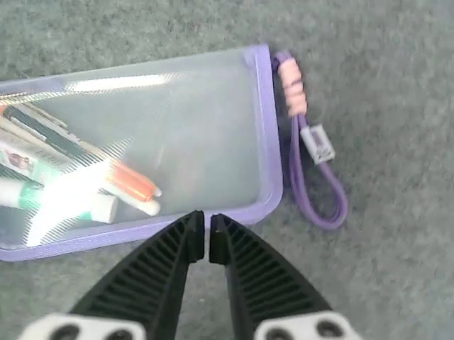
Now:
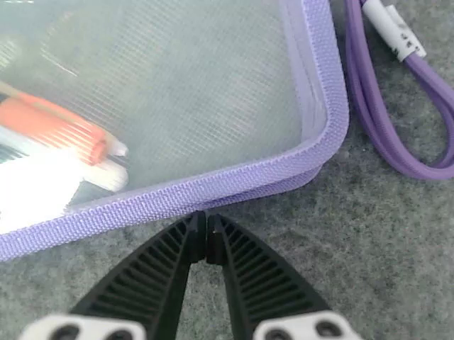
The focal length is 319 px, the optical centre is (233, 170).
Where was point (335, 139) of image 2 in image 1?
[275, 200]
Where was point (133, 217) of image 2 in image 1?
hidden
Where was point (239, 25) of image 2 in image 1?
[232, 125]
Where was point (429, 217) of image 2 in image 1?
[321, 248]
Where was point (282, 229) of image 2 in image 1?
hidden
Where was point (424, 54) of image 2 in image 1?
[333, 156]
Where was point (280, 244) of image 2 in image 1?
hidden
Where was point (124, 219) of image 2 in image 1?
hidden
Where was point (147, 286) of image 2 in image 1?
on the gripper
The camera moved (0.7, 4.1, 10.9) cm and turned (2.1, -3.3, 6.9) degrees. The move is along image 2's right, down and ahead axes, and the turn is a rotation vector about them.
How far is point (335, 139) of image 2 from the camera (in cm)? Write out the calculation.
In image 1: (275, 200)
Lens distortion: small
Without the rotation = (275, 200) rotated by (-2.1, 3.3, -6.9) degrees = (298, 206)
Shift in y = 206 - 139 = 67 px
Pixels from centre = 206 - 170 = 36 px
Depth = (focal length * move down - pixels from centre * move ahead) / shift = (319 * 4.1 - 36 * 10.9) / 67 = (1307.9 - 392.4) / 67 = 915.5 / 67 = 13.7 cm
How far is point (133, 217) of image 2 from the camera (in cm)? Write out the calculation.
In image 1: hidden, so can't triangulate
Depth ~ 11.6 cm
